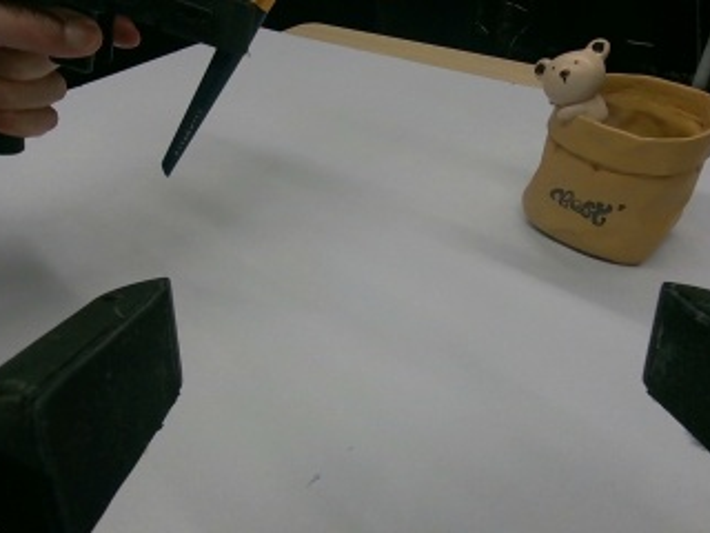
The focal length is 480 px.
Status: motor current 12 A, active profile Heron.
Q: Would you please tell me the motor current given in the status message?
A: 12 A
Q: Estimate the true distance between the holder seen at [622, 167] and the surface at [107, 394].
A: It's about 23.1 cm.
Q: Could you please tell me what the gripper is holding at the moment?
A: Nothing; it's empty.
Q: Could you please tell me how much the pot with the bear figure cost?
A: I can't tell how much it cost from the photo.
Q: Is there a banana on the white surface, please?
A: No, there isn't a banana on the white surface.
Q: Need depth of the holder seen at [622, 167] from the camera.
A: 22.1 cm or so.
